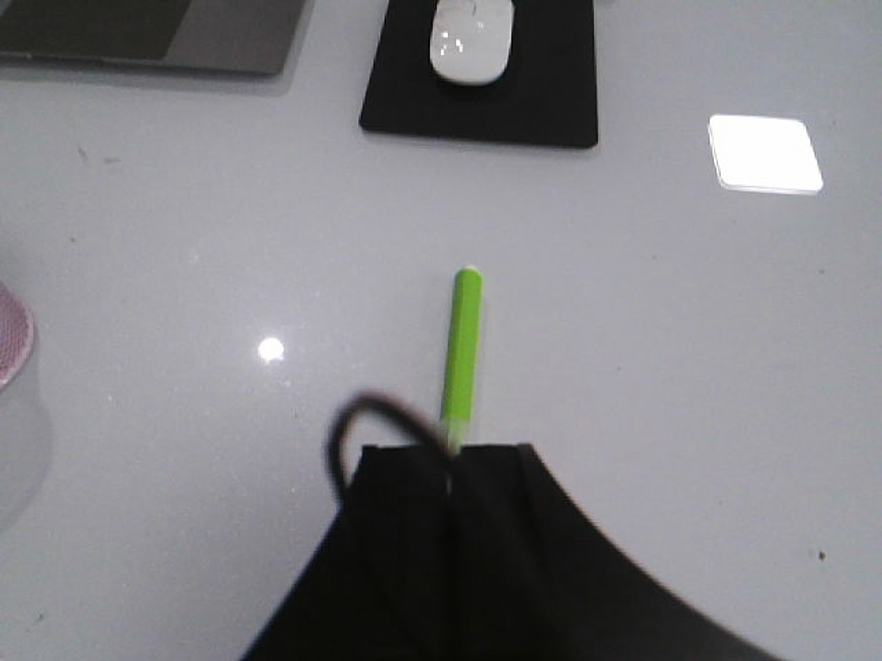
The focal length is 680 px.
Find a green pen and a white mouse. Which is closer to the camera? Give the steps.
Green pen: pixel (466, 285), depth ≈ 37.7 cm
White mouse: pixel (470, 44), depth ≈ 48.4 cm
Depths: 37.7 < 48.4
Closer: green pen
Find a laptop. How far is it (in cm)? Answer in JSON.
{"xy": [215, 35], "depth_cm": 50.5}
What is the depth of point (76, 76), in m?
0.489
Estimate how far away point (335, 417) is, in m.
0.346
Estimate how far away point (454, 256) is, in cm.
40.6
